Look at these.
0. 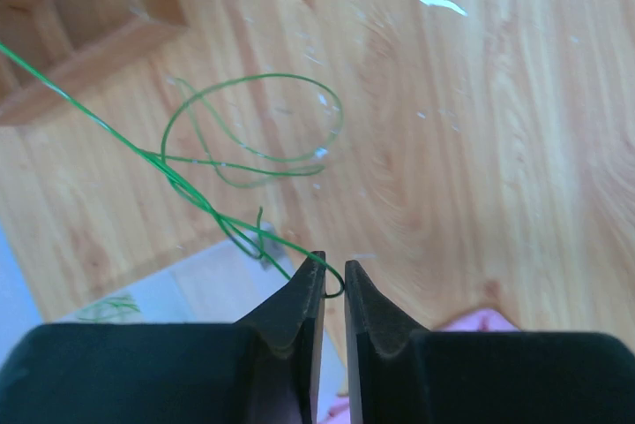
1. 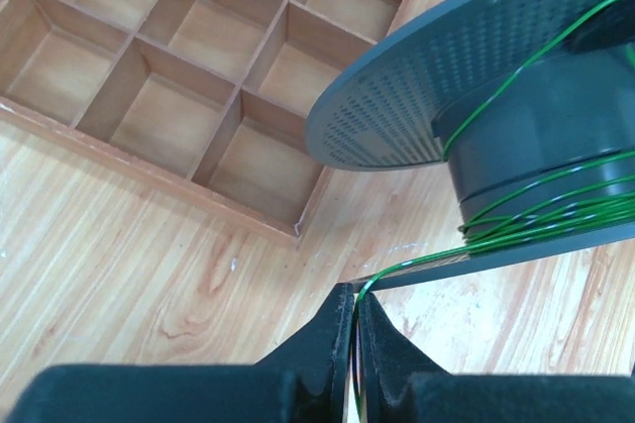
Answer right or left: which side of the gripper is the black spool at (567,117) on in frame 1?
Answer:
Right
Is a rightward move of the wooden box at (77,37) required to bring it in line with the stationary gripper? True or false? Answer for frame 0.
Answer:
True
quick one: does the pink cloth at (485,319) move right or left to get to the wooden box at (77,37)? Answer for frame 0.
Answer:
Left
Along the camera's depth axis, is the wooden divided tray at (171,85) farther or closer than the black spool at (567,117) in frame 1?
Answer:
Farther
